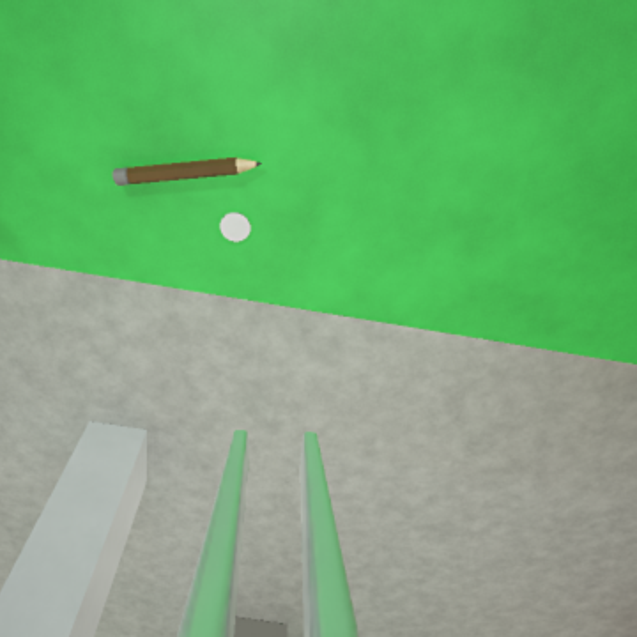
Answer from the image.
The side offset from the fingertips to the coin works out to 29 millimetres left.
The side offset from the fingertips to the pencil works out to 58 millimetres left.
The side offset from the fingertips to pixel [153, 124] works out to 74 millimetres left.
